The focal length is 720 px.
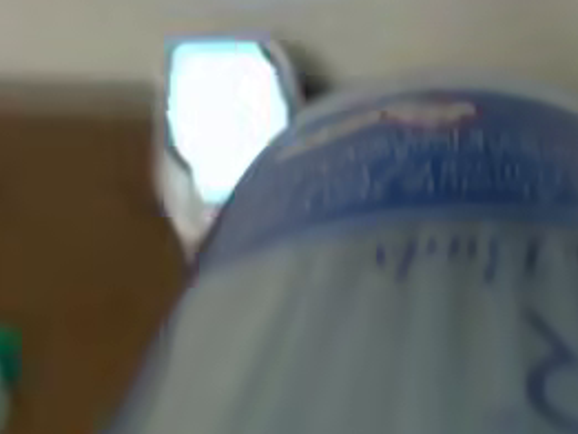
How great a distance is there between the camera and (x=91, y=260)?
56.6 centimetres

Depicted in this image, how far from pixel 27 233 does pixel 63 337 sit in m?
0.097

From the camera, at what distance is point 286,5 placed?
0.517 metres

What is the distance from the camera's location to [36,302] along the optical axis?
0.556 m

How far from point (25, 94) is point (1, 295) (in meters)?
0.191

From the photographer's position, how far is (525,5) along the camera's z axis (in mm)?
466

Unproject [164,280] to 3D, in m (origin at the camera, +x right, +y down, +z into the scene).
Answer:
(-0.085, 0.046, 0.544)

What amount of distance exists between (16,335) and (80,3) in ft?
0.786

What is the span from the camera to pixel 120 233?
22.55 inches

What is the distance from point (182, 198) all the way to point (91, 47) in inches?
6.72

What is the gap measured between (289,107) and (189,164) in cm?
7.7

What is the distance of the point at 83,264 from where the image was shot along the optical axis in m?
0.565

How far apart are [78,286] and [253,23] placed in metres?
0.227

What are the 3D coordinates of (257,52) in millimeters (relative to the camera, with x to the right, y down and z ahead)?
(-18, -114, 523)

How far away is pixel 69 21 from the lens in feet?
1.909

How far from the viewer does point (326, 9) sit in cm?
51.2

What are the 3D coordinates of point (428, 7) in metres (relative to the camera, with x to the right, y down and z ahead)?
(0.096, -0.142, 0.488)

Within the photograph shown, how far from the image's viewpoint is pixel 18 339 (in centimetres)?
54.2
